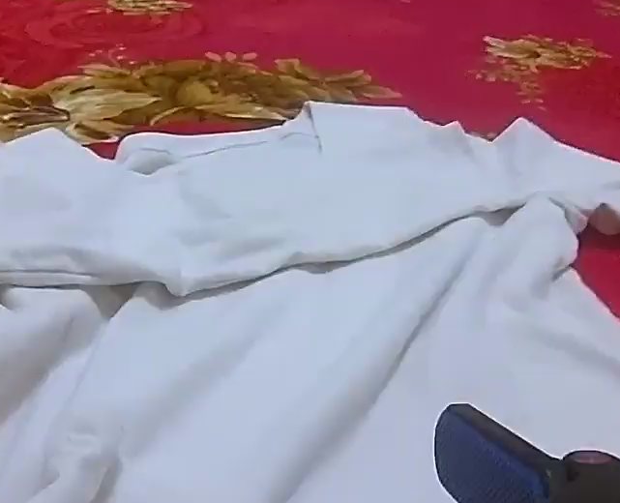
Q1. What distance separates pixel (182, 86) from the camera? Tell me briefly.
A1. Pixel (182, 86) has a depth from the camera of 675 mm.

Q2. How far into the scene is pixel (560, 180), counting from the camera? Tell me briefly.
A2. In this image, the depth of pixel (560, 180) is roughly 524 mm.

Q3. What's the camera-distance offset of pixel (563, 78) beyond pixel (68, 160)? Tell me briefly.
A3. The additional distance from the camera to pixel (563, 78), beyond pixel (68, 160), is 354 mm.

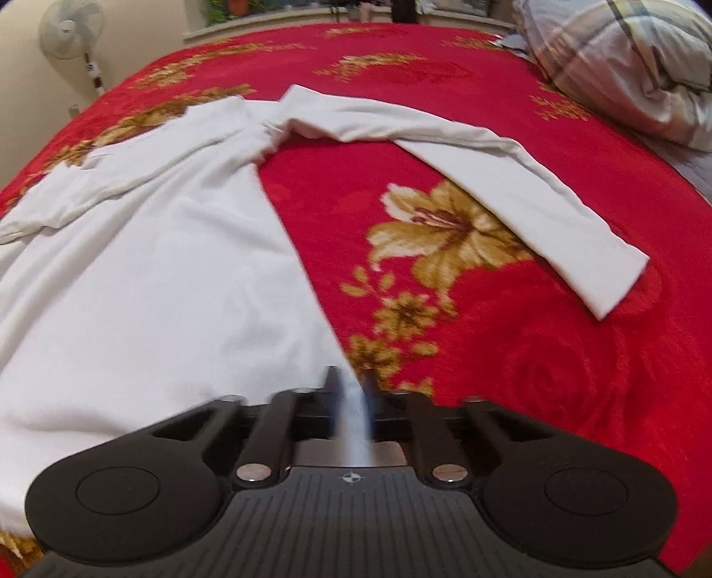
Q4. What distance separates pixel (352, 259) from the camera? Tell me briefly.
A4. Pixel (352, 259) has a depth from the camera of 217 mm.

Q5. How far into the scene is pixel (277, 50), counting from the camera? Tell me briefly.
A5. In this image, the depth of pixel (277, 50) is roughly 714 mm.

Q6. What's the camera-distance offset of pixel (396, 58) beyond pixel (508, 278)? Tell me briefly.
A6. The additional distance from the camera to pixel (396, 58), beyond pixel (508, 278), is 404 mm.

